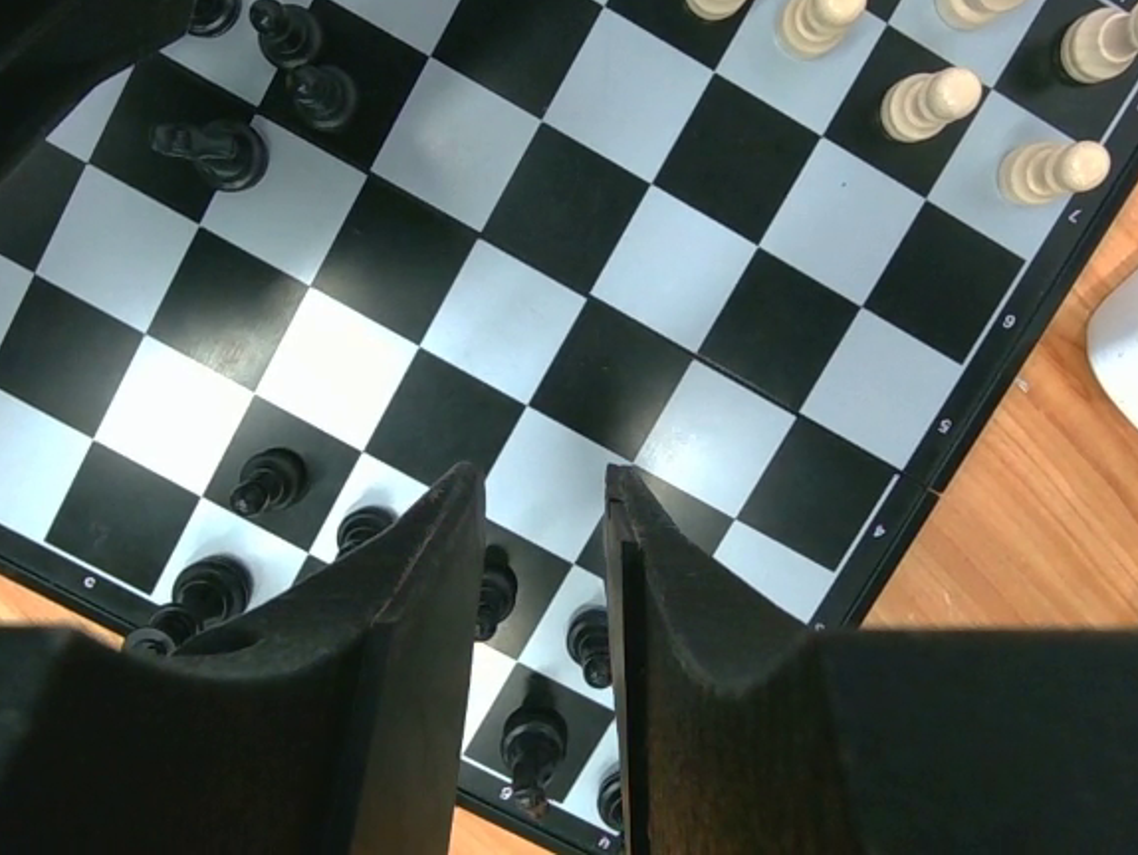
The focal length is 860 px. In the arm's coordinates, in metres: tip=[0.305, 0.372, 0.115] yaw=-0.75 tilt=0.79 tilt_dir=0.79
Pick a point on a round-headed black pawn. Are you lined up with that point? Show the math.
Round-headed black pawn: pixel (587, 631)
Going straight down, the gripper lands at: (545, 427)
Offset right in the picture ~ 0.011 m
Offset up in the picture ~ -0.054 m
Picture right, in the arm's axes = (cos(yaw), sin(yaw)) = (cos(-0.75), sin(-0.75)) = (0.732, -0.682)
Picture up, in the arm's axes = (-sin(yaw), cos(yaw)) = (0.682, 0.732)
Move = offset right * picture right + offset up * picture up = 0.011 * (0.732, -0.682) + (-0.054) * (0.682, 0.732) = (-0.029, -0.047) m
Target = tip + move = (0.305, 0.372) + (-0.029, -0.047) = (0.276, 0.325) m
Distance to move = sqrt((-0.029)**2 + (-0.047)**2) = 0.055 m
Lined up (within 0.02 m)? 0.055 >= 0.02, so no
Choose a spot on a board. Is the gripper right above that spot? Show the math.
Board: pixel (611, 258)
Going straight down, the gripper lands at: (545, 427)
Offset right in the picture ~ 0.016 m
Offset up in the picture ~ 0.043 m
Picture right, in the arm's axes = (cos(yaw), sin(yaw)) = (cos(-0.75), sin(-0.75)) = (0.732, -0.682)
Picture up, in the arm's axes = (-sin(yaw), cos(yaw)) = (0.682, 0.732)
Move = offset right * picture right + offset up * picture up = 0.016 * (0.732, -0.682) + 0.043 * (0.682, 0.732) = (0.041, 0.021) m
Target = tip + move = (0.305, 0.372) + (0.041, 0.021) = (0.346, 0.393) m
Distance to move = sqrt(0.041**2 + 0.021**2) = 0.046 m
Lined up (within 0.02 m)? 0.046 >= 0.02, so no
